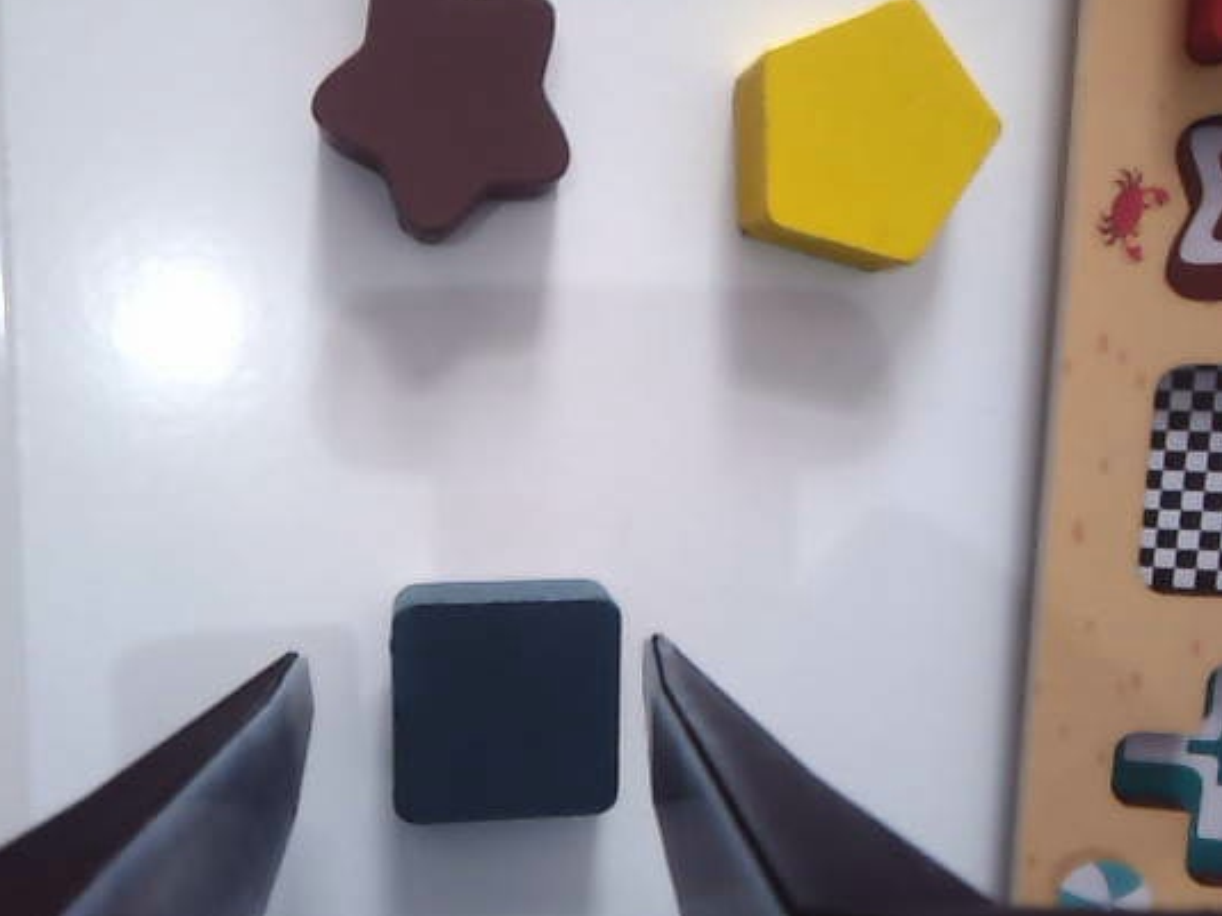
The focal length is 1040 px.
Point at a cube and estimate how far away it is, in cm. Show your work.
Pixel: (503, 700)
Edge pixels: (504, 581), (504, 818)
Size in the image = 818 - 581 = 237 px
Physical size ~ 3.5 cm
Distance = focal length * physical size / size in the image = 1040 * 3.5 / 237 = 15.4 cm
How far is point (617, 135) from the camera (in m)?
0.158
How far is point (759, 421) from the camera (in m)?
0.165
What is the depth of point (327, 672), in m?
0.164
